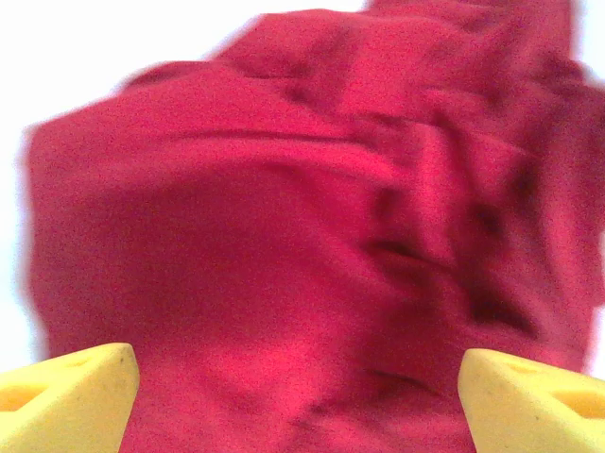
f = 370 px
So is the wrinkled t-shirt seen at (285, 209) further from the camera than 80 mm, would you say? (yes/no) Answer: yes
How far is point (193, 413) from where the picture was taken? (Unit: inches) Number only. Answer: 6.4
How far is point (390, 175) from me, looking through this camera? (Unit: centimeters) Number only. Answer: 18.3
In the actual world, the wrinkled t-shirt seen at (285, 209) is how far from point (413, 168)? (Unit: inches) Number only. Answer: 2.7
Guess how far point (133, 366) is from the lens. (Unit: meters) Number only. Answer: 0.093
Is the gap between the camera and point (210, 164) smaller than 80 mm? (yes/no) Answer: no
